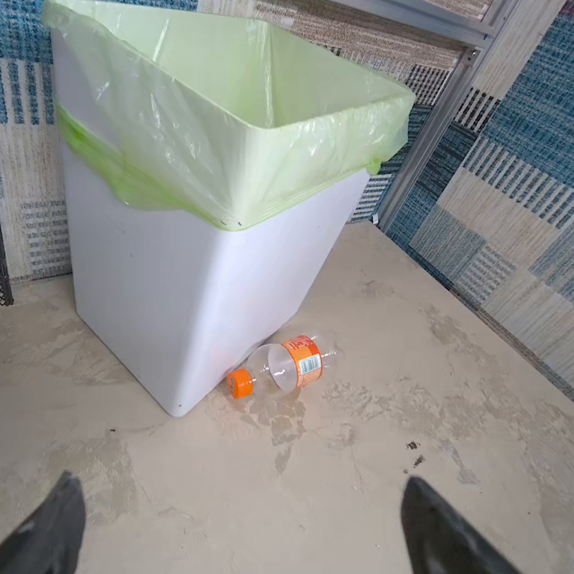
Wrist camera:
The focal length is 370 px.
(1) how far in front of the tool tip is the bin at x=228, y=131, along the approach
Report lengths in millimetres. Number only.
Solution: 160
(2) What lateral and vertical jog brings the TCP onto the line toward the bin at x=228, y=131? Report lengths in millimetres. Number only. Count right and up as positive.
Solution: (-6, 65)
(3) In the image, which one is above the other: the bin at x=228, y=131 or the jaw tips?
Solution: the bin at x=228, y=131
